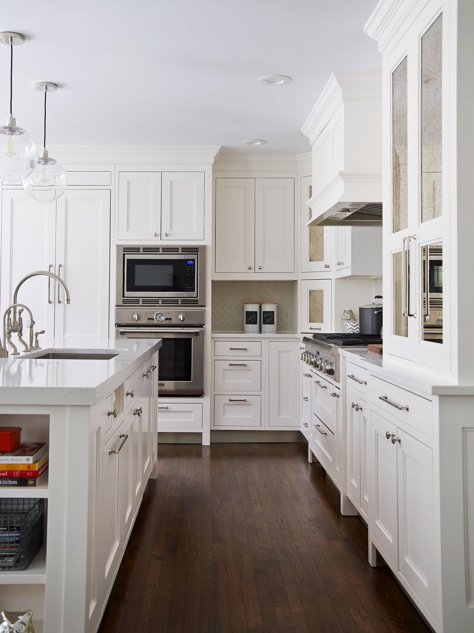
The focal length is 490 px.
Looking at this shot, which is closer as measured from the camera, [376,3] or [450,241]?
[450,241]

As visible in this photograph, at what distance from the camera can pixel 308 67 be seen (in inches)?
110

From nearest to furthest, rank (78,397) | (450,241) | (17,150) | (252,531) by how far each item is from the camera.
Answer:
1. (78,397)
2. (450,241)
3. (17,150)
4. (252,531)

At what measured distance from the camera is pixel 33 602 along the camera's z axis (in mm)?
1432

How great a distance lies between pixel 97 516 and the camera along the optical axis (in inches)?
57.3

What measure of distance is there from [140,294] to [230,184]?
1.27 metres

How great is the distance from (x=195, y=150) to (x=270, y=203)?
2.60ft

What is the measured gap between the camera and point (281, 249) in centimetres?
440

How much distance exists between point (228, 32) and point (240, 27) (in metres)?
0.07

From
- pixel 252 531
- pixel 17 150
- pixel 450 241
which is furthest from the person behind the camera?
pixel 252 531

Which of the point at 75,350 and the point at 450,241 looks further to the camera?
the point at 75,350

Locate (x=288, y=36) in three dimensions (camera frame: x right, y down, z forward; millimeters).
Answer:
(258, -1406, 2479)

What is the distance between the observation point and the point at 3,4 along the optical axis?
222 cm

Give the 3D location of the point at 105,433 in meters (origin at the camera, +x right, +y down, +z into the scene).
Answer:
(-0.41, 0.37, 1.54)

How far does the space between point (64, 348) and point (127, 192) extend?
1996 mm

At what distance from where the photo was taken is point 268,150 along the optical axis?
13.9 ft

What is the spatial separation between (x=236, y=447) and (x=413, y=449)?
2658 millimetres

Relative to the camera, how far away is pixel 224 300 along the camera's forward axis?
4844 millimetres

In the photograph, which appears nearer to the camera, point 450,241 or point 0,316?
point 450,241

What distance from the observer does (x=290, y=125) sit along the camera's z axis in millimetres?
3686

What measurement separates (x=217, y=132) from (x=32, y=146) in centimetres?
199

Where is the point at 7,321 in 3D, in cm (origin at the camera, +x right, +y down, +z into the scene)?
(-113, 2, 243)

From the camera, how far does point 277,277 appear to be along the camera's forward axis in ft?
14.5
